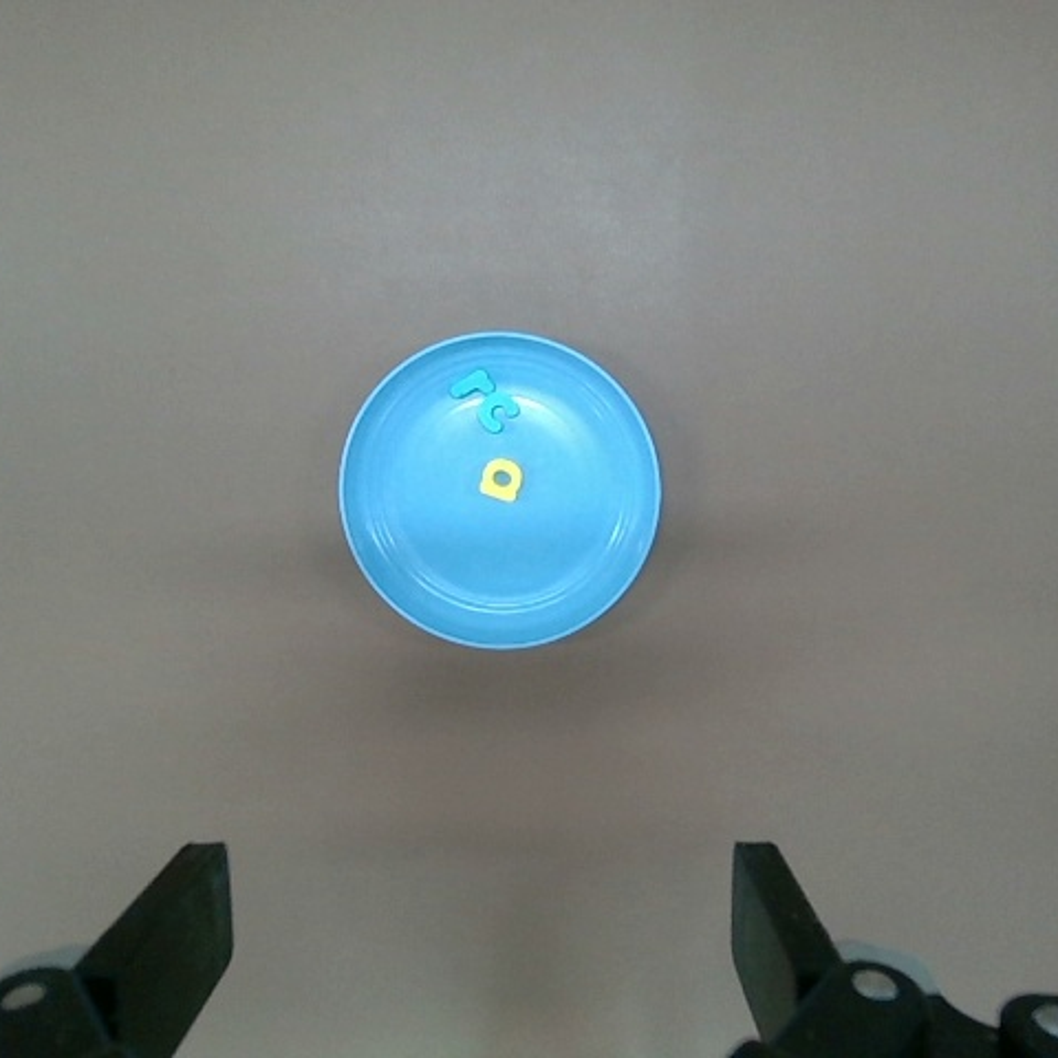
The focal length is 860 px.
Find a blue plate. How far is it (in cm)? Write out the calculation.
Position in the image: (488, 576)
Endpoints: (387, 377), (614, 605)
Size in the image = sqrt((614 - 387)**2 + (605 - 377)**2) = 322 px
Real size ~ 19.9 cm
Depth = focal length * real size / size in the image = 860 * 19.9 / 322 = 53.1 cm
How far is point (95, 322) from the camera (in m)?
0.531
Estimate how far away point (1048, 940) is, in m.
0.617
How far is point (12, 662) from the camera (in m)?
0.577
